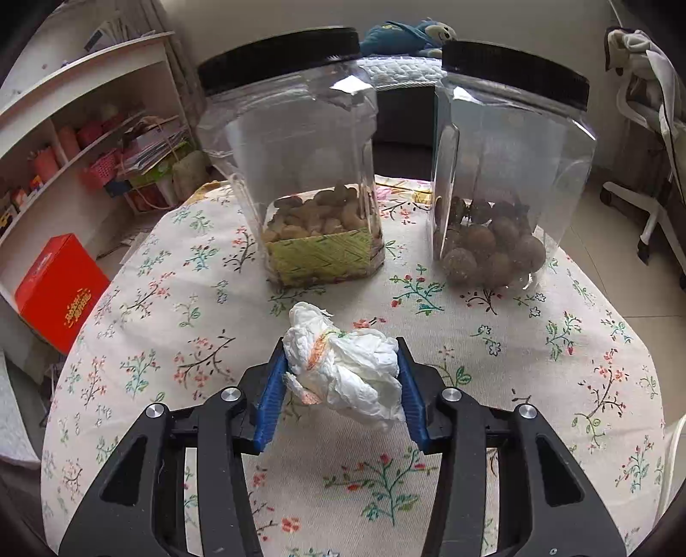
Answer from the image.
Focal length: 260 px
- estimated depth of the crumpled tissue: 9.1 centimeters
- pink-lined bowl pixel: not visible
